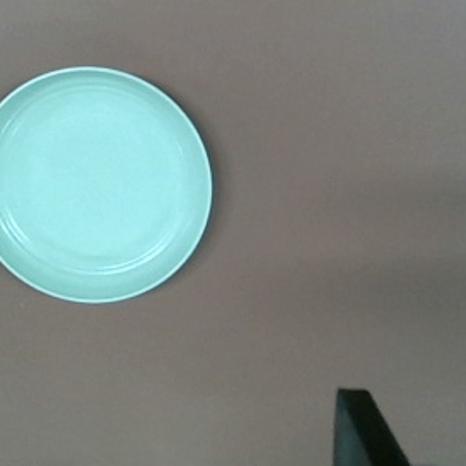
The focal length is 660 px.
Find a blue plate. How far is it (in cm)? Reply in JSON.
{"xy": [89, 164], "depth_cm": 55.6}
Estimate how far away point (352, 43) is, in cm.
54.3
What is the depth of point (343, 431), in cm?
14.1
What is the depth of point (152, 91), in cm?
53.0
